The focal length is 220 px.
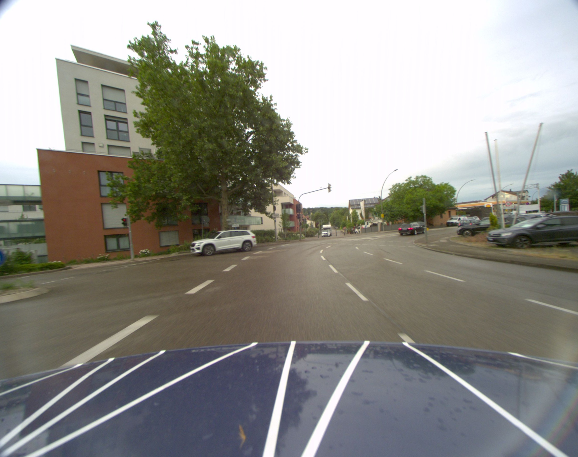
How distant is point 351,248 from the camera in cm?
1641

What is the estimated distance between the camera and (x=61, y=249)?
18275 mm

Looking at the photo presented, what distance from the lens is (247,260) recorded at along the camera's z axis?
38.9 feet

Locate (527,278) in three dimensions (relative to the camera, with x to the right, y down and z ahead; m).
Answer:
(7.05, 1.46, 6.21)

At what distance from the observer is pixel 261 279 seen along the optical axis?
7.52 metres

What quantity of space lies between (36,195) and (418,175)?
54071mm

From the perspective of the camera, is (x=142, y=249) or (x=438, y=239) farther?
(x=142, y=249)

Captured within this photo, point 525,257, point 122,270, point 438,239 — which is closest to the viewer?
point 525,257

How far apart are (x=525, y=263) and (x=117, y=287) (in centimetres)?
1419

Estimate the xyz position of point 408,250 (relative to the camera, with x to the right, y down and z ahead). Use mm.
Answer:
(7815, 1463, 13945)

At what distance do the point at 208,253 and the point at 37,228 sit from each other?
15.5 metres

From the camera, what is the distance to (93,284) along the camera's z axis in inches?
315

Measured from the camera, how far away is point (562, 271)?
6.39m

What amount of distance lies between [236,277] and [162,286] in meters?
2.29

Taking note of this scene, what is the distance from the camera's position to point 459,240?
16978 millimetres

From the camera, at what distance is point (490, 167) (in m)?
13.9

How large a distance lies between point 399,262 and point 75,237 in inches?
971

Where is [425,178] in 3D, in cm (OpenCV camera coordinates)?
(2727, -986, 4270)

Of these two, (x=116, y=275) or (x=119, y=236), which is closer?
(x=116, y=275)

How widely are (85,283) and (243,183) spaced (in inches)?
497

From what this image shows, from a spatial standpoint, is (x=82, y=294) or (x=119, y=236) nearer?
(x=82, y=294)

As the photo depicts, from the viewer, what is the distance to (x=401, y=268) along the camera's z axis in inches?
328

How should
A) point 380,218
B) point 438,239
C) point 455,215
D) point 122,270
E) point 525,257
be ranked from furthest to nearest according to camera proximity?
point 455,215
point 380,218
point 438,239
point 122,270
point 525,257
